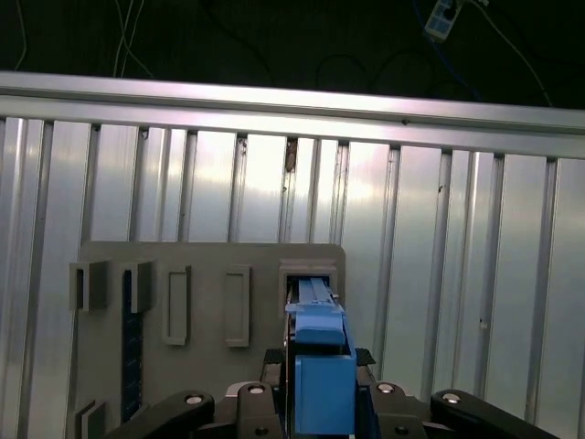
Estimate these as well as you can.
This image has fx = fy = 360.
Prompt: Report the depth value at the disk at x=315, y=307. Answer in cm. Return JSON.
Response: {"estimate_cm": 14.4}

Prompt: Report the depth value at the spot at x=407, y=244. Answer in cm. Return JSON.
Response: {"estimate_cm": 28.0}

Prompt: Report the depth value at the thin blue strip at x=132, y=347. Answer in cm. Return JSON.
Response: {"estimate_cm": 26.4}

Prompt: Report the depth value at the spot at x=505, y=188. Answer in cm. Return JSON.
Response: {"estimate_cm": 27.7}

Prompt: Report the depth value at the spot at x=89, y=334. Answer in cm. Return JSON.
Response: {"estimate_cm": 28.2}

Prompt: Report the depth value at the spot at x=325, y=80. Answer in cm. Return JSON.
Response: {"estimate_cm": 109.9}

